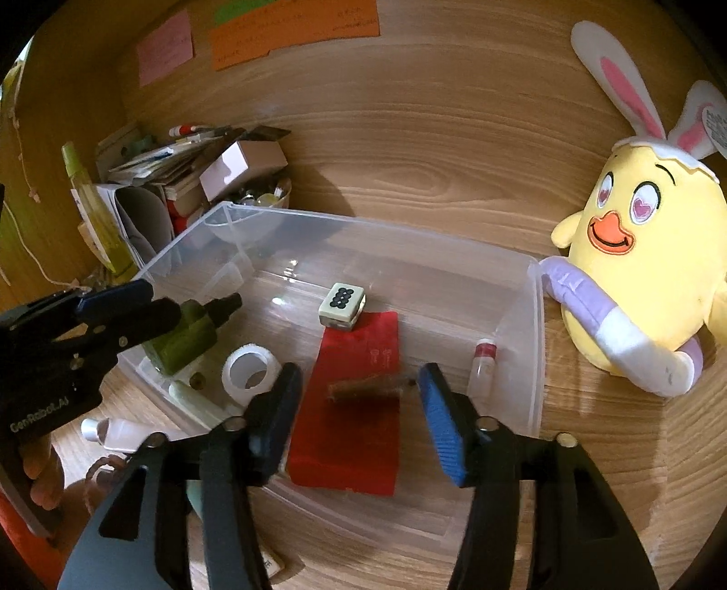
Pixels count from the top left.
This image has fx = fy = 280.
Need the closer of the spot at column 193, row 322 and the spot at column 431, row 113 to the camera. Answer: spot at column 193, row 322
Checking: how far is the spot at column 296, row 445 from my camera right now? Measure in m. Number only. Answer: 0.129
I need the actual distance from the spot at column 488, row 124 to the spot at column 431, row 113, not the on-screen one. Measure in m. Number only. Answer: 0.052
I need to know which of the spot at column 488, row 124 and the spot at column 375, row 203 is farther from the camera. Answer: spot at column 375, row 203
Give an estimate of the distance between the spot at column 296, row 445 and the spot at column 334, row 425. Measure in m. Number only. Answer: 0.023
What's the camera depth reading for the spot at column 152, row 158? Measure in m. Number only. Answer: 0.217
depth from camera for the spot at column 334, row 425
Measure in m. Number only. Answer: 0.138
